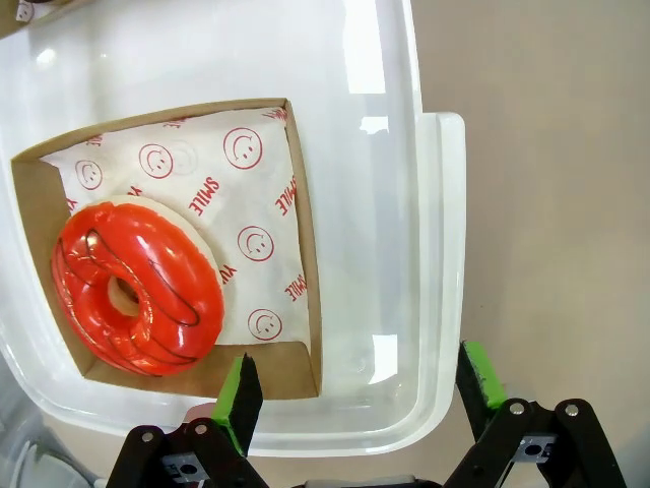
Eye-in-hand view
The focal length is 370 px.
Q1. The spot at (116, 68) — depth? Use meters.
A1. 0.137

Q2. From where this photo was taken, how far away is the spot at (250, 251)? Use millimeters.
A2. 165

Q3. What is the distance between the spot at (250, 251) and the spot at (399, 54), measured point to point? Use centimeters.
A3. 10.6

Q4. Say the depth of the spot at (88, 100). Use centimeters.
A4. 14.2

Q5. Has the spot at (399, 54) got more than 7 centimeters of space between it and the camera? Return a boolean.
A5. true

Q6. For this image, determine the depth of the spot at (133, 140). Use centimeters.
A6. 14.7

